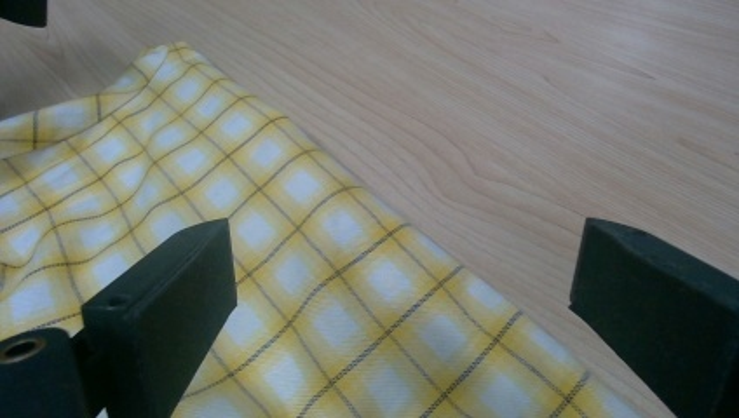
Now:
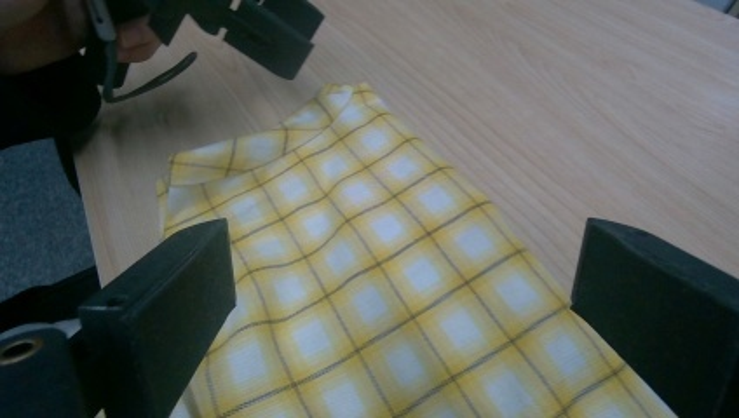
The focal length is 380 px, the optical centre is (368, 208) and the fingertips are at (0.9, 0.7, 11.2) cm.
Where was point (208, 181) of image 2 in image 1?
[13, 155]
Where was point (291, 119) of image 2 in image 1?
[110, 86]
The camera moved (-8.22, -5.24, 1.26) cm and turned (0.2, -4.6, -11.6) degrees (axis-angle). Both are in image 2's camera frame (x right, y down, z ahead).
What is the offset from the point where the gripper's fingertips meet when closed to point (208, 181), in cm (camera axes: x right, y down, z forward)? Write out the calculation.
Match in image 1: (13, 155)
Lens distortion: small
Without the rotation = (13, 155) rotated by (-0.2, 4.6, 11.6) degrees = (82, 97)
Disparity in x = 82 - 208 = -126 px
Pixels from centre = 82 - 368 = -286 px
Depth = (focal length × move right - pixels from centre × move ahead) / disparity = (380 × (-8.22) - (-286) × 1.26) / (-126) = (-3123.6 - (-360.36)) / (-126) = -2763.24 / (-126) = 21.9 cm
Right of the camera = (x - centre x) × depth / focal length = (208 - 368) × 21.9 / 380 = -9.2 cm
Down from the camera = (y - centre y) × depth / focal length = (181 - 208) × 21.9 / 380 = -1.6 cm
Offset = (right, down, depth) - fingertips = (-9.2, -1.6, 21.9) - (0.9, 0.7, 11.2) = (-10.1, -2.3, 10.7) cm
Between the fingers? no
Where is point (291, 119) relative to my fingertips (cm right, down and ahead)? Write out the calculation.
Match in image 1: (110, 86)
Lens distortion: small
Without the rotation = (110, 86) rotated by (-0.2, 4.6, 11.6) degrees = (180, 49)
Disparity in x = 180 - 291 = -111 px
Pixels from centre = 180 - 368 = -188 px
Depth = (focal length × move right - pixels from centre × move ahead) / disparity = (380 × (-8.22) - (-188) × 1.26) / (-111) = (-3123.6 - (-236.88)) / (-111) = -2886.72 / (-111) = 26.0 cm
Right of the camera = (x - centre x) × depth / focal length = (291 - 368) × 26.0 / 380 = -5.3 cm
Down from the camera = (y - centre y) × depth / focal length = (119 - 208) × 26.0 / 380 = -6.1 cm
Offset = (right, down, depth) - fingertips = (-5.3, -6.1, 26.0) - (0.9, 0.7, 11.2) = (-6.2, -6.8, 14.8) cm
Between the fingers? no
